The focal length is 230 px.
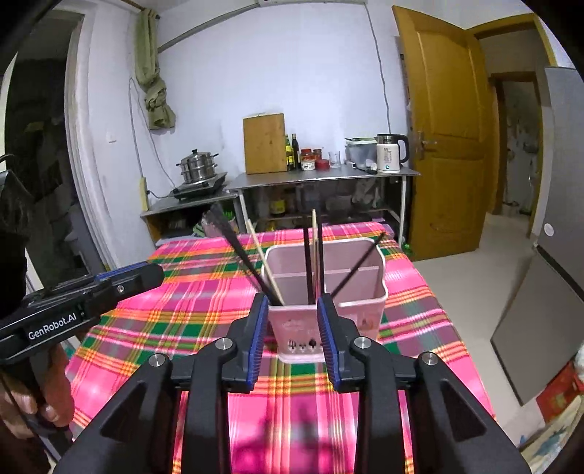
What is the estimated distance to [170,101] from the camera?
135.6 centimetres

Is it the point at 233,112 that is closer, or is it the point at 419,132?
the point at 419,132

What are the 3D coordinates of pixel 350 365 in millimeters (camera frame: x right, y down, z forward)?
(21, 43, 70)

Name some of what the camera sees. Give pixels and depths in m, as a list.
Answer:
- dark chopsticks [308, 262]: 0.217 m

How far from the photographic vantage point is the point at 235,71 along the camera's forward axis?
128.7 cm

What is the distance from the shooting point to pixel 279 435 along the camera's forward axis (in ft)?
0.64

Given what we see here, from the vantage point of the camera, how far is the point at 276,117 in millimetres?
1427

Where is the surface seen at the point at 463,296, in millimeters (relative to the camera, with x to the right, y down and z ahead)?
(1173, 349, 1164)

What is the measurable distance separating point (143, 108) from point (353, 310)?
6.295 ft

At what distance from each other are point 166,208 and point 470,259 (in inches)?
94.26

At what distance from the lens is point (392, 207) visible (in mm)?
1508

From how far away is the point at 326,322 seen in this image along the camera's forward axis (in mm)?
98

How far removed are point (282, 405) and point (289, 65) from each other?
185.4cm

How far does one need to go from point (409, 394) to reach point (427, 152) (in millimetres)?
1567

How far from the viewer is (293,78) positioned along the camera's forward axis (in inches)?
52.12

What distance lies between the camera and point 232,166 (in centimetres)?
165.1

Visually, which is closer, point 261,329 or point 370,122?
point 261,329

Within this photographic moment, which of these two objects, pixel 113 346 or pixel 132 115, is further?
pixel 132 115
